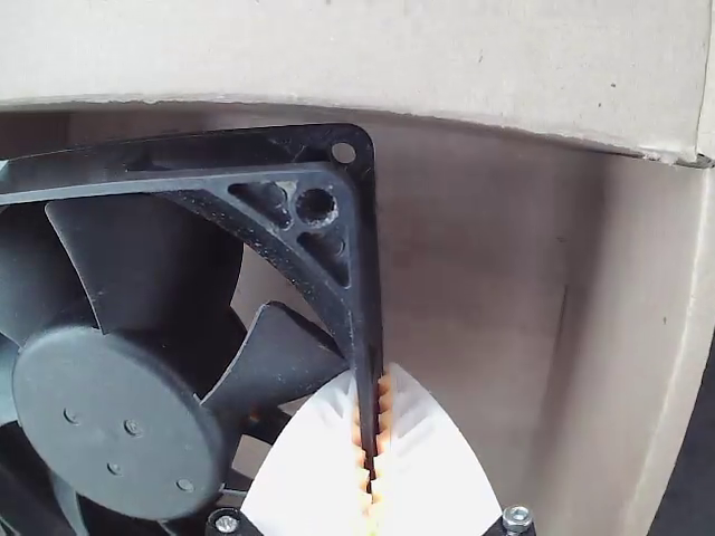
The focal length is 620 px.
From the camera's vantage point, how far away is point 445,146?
0.167 meters

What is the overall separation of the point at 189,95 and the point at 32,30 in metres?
0.039

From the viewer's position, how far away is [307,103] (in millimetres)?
80

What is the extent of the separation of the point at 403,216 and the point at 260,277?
0.051 m

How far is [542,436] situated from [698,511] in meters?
0.073

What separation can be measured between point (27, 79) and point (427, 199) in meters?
0.115

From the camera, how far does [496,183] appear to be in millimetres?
166

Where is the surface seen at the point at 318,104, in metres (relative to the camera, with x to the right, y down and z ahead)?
(-0.006, -0.024, 0.080)

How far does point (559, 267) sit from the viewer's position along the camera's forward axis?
16.7cm

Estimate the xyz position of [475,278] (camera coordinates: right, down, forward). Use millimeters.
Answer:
(31, -1, 173)

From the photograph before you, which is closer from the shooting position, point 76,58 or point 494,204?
point 76,58

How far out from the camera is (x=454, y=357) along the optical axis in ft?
0.590

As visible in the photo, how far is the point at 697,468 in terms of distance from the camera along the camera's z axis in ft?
0.557

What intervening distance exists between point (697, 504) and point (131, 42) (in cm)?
21.2

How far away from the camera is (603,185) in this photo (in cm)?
15.1

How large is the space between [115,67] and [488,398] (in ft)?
0.463

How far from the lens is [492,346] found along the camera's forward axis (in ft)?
0.579

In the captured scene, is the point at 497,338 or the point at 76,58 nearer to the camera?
the point at 76,58

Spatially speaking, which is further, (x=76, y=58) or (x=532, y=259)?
(x=532, y=259)

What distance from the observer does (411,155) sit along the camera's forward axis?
17.0 cm

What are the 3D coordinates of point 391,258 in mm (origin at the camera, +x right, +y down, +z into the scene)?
(7, -7, 177)
